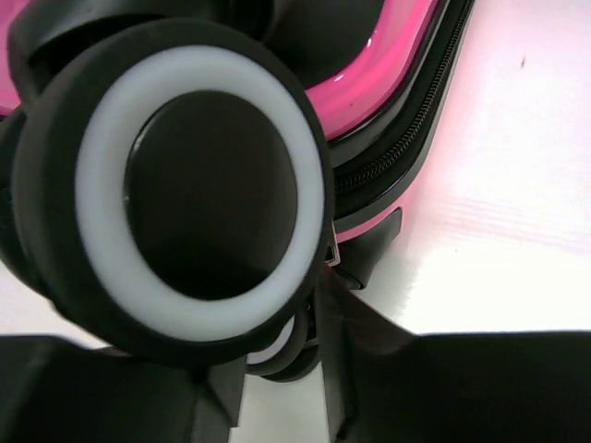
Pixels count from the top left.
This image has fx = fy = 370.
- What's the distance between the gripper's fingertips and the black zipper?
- About 1.8 inches.
